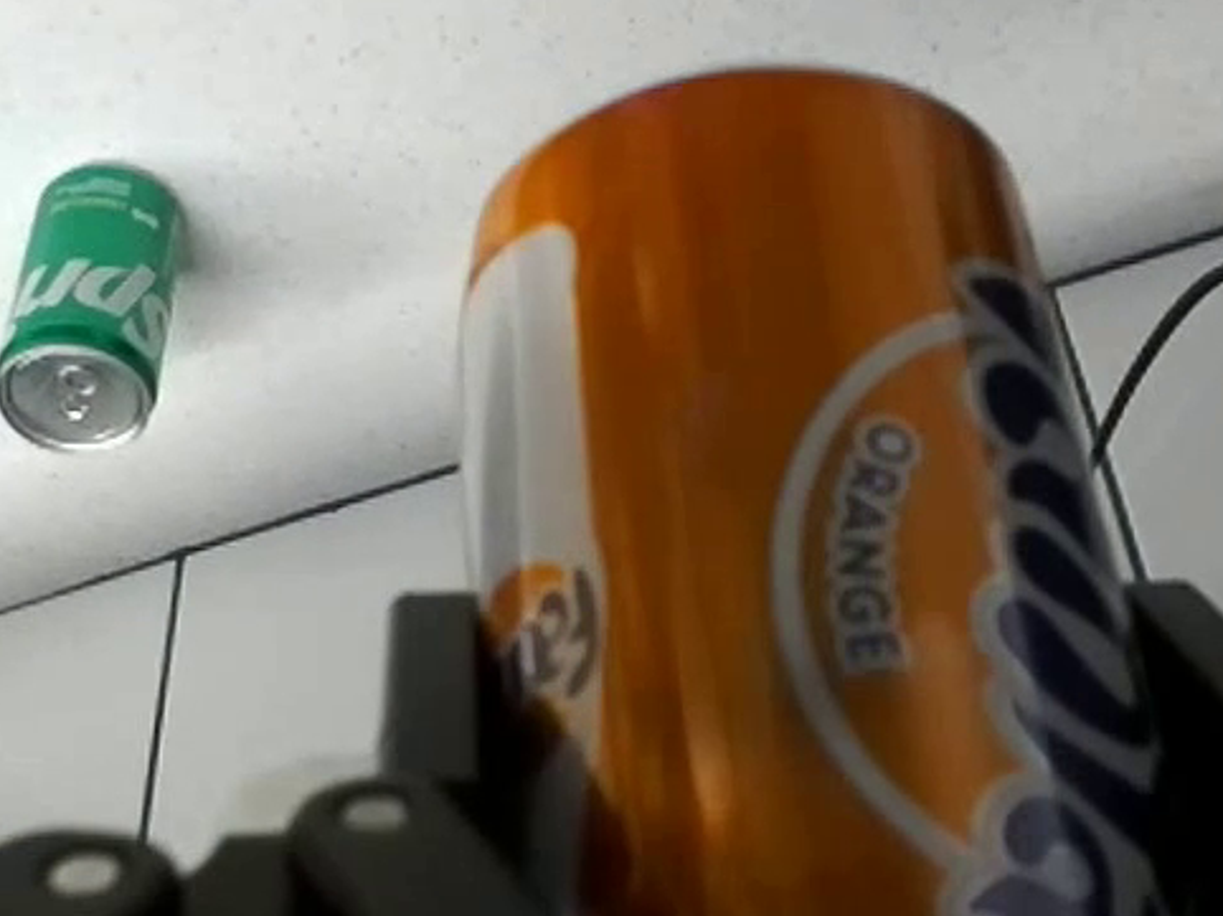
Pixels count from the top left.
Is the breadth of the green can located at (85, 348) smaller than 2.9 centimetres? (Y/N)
N
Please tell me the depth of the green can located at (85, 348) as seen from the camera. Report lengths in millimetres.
In this image, the depth of the green can located at (85, 348) is roughly 625 millimetres.
